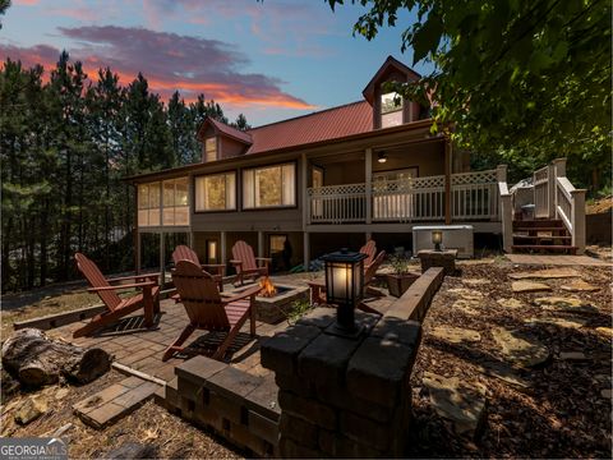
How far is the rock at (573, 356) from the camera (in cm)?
212.0
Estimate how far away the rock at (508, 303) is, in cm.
339.1
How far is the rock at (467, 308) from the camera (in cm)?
343.2
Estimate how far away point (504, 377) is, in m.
1.998
